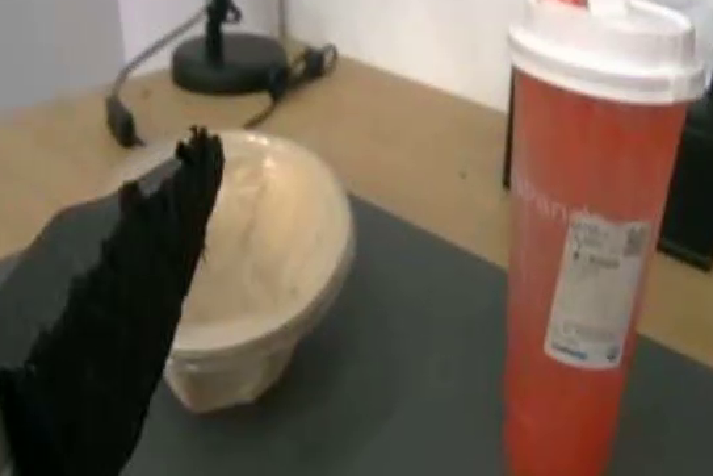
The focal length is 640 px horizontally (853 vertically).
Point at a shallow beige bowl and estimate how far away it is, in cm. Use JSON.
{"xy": [277, 255], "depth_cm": 44.6}
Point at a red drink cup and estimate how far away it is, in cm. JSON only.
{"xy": [605, 84], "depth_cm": 25.9}
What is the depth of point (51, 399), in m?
0.072
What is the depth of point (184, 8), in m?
1.124
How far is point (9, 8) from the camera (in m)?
1.059
